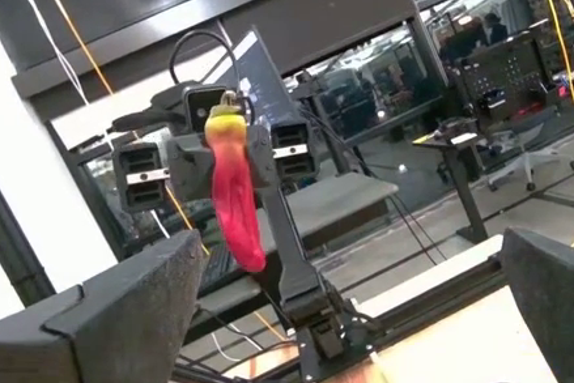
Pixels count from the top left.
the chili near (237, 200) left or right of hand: left
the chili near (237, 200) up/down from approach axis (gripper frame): down 8.0 cm
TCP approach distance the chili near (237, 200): 20.4 cm
